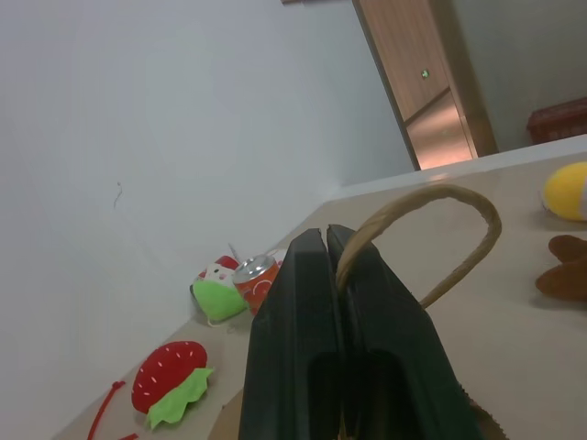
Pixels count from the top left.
Prompt: What's the camera depth reading for the surface at (222, 223) in inches?
Response: 27.5

Prompt: Say which is more distant from the camera: the surface at (307, 170) or the surface at (362, 14).
Response: surface at (362, 14)

Prompt: Looking at this photo, what's the depth of the surface at (298, 77) in inches?
Response: 34.9

Prompt: What's the difference between how far the surface at (262, 127) is and how far the surface at (573, 269) is from the camera in inches?
Response: 19.3

